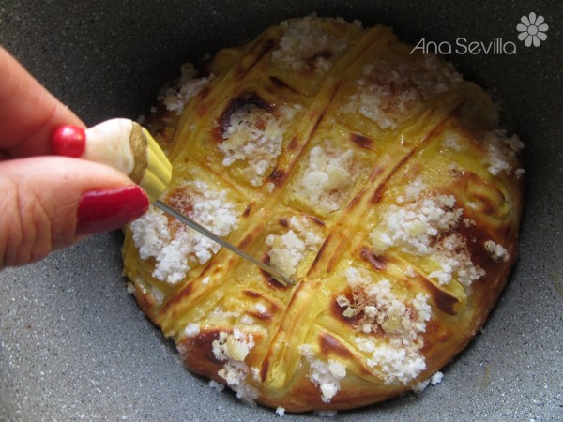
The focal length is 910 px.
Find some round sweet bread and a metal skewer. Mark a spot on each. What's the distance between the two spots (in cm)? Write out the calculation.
Round sweet bread: pixel (327, 216), depth ≈ 36.8 cm
Metal skewer: pixel (222, 241), depth ≈ 34.9 cm
Gap across the image ≈ 4.2 cm
Depth gap = 36.8 - 34.9 = 1.9 cm
Total distance = √(gap across the image² + depth gap²) = √(4.2² + 1.9²) = 4.6 cm
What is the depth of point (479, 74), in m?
0.396
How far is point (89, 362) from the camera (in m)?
0.370
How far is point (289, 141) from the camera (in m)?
0.378
